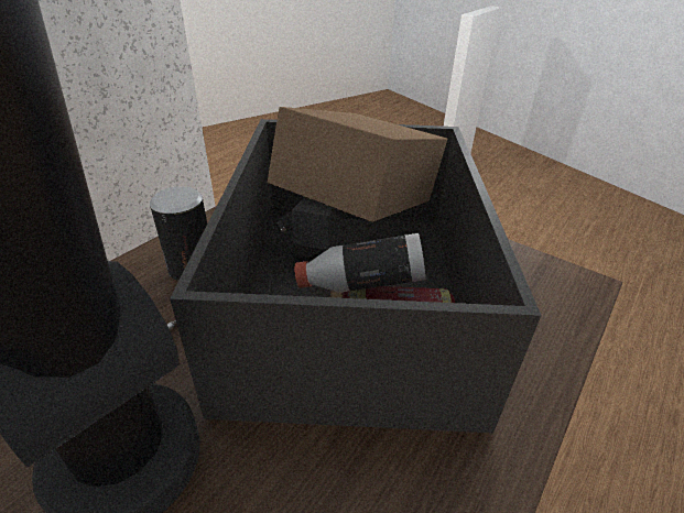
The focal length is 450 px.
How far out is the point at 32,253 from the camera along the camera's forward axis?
0.712ft

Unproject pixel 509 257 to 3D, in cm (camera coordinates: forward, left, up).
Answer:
(42.0, -15.7, 0.0)

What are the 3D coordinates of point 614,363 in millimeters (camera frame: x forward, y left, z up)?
(1677, -1016, -401)

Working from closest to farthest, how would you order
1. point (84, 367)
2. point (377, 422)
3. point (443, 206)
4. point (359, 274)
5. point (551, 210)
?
point (84, 367) < point (377, 422) < point (359, 274) < point (443, 206) < point (551, 210)

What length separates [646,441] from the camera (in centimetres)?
142.9

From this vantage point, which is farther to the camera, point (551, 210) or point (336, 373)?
point (551, 210)

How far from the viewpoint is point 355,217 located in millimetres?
771

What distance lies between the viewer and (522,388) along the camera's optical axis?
50.8 cm

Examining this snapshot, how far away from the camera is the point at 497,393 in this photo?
423mm

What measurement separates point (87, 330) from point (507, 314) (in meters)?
0.300

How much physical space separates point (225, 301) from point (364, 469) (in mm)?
214

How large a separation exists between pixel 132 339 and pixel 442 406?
288 mm

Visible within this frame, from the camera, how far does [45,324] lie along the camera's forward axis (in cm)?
25.0

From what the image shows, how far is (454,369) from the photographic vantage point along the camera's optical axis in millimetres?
404

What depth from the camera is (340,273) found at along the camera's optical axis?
19.39 inches

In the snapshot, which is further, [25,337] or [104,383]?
[104,383]

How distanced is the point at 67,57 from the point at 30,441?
793 mm

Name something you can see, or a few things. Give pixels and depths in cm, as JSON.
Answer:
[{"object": "box", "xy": [354, 161], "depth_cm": 47.0}, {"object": "bottle", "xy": [365, 264], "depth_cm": 48.8}, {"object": "can", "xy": [178, 225], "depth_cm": 57.5}, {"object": "cube", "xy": [314, 224], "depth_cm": 50.1}]
